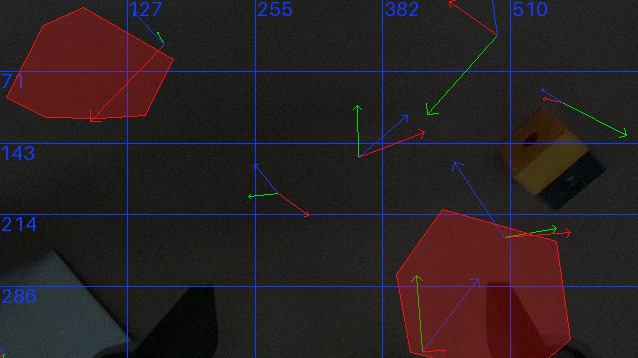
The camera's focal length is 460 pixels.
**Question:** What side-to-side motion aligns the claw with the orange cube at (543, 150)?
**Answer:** 17.6 cm right

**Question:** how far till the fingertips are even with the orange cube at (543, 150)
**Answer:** 29.7 cm

